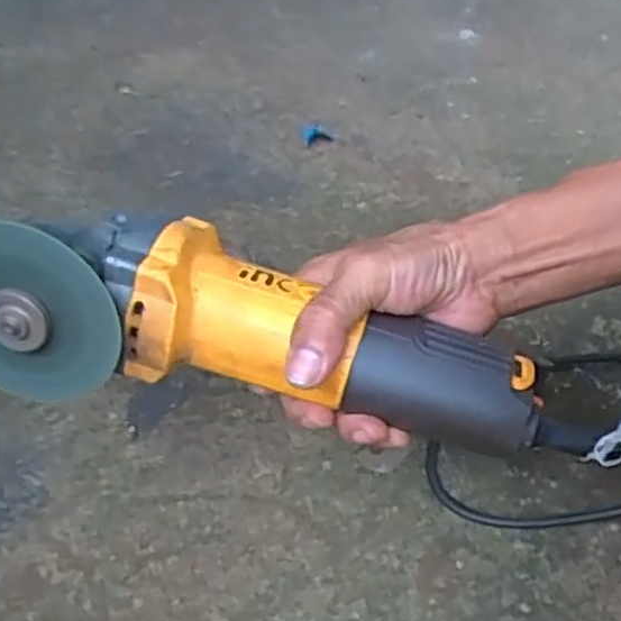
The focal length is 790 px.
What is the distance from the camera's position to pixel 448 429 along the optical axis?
0.38m

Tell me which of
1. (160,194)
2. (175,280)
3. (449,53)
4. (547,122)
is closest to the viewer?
(175,280)

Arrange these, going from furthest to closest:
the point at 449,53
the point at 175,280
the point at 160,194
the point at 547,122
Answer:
the point at 449,53 → the point at 547,122 → the point at 160,194 → the point at 175,280

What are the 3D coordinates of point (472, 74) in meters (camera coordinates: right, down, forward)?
(0.187, -0.273, 0.898)

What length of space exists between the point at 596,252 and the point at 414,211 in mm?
359

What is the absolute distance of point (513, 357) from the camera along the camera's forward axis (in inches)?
15.12

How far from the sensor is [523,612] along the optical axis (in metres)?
0.47

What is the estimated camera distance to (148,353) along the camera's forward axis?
375mm

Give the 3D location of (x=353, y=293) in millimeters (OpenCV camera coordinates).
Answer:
(20, -8, 360)

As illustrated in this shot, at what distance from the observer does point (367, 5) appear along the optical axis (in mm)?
1039

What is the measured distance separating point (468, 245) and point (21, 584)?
1.103 feet

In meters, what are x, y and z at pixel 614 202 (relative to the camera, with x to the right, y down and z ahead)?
(0.150, -0.053, 0.377)

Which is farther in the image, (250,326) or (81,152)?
(81,152)

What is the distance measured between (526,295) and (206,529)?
0.26 meters

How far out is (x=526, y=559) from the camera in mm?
487

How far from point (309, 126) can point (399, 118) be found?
4.04 inches

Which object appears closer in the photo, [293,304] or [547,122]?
[293,304]

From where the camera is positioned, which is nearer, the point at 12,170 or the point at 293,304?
the point at 293,304

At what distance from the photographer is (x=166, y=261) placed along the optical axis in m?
0.37

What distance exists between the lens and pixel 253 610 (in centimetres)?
47.6

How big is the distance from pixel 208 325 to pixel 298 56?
0.63 metres

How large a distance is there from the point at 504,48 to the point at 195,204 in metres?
0.47

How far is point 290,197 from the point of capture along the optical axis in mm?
740
